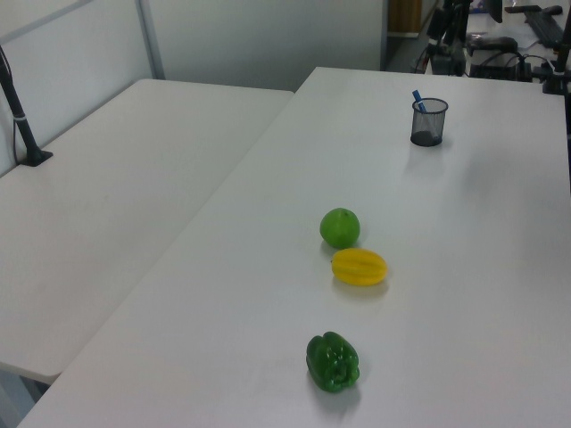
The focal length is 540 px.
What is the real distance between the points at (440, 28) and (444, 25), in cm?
3.3
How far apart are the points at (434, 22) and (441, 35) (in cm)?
3.6
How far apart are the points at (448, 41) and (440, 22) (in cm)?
13.5
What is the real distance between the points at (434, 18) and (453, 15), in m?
0.052
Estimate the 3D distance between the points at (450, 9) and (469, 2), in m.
0.041
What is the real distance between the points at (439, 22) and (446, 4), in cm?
4.5
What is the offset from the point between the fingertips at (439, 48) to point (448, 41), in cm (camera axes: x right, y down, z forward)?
2.7, -2.4, 2.4
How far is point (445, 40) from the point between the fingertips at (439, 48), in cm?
4.4
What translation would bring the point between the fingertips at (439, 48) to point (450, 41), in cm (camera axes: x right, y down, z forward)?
3.1, -2.3, 2.1
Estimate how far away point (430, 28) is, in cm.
114.7
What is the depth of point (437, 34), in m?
1.143
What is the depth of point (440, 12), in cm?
112.5
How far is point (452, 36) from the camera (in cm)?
124.4
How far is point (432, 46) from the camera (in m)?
1.181
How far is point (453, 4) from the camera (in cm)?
113.7
